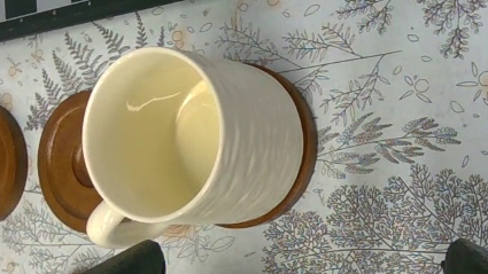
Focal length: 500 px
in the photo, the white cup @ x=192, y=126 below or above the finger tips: above
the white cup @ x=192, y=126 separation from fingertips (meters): 0.198
